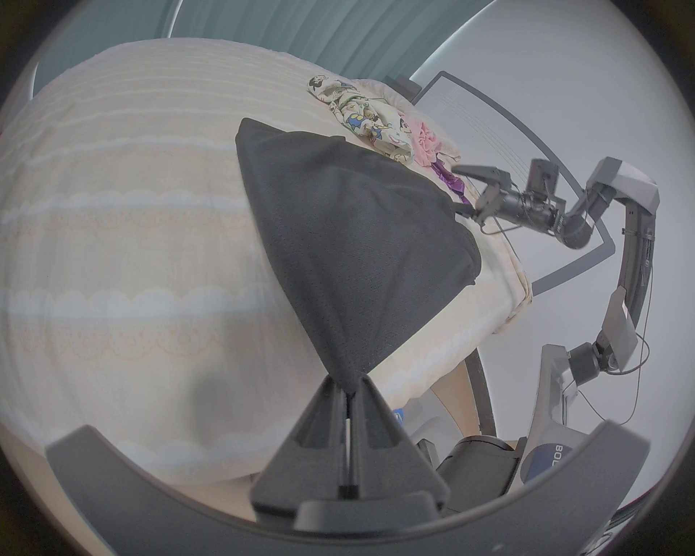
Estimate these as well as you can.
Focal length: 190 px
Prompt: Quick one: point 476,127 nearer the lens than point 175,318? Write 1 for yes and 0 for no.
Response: 0

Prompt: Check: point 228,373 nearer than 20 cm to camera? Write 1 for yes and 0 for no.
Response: 1

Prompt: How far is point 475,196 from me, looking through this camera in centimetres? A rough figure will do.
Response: 78

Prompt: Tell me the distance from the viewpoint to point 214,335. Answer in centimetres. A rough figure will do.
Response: 8

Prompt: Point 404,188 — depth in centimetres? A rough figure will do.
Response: 21

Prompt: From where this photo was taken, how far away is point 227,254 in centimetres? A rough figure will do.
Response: 10

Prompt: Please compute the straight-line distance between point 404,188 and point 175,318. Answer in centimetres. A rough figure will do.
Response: 25

